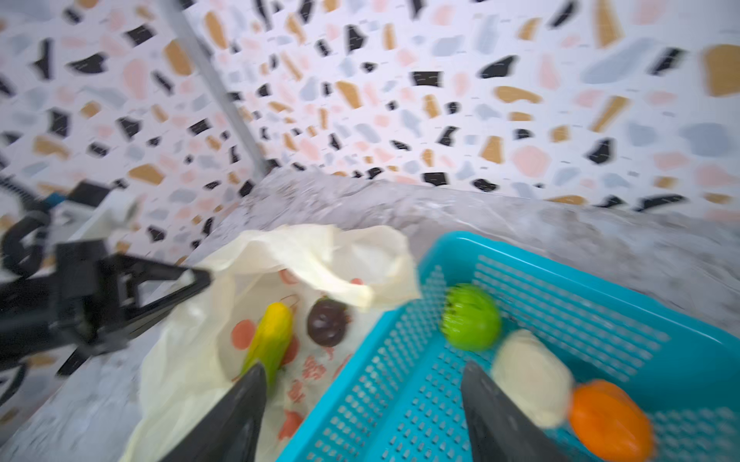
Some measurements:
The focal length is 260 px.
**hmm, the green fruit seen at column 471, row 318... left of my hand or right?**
Hmm, right.

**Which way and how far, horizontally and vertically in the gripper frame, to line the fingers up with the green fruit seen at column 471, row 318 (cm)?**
Move 12.4 cm to the right and 13.0 cm down.

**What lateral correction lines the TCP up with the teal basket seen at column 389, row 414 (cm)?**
3.1 cm to the right.

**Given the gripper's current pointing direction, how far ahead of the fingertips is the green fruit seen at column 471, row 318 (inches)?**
6.1 in along the approach axis.

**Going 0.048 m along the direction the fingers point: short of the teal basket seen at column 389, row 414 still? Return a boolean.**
true

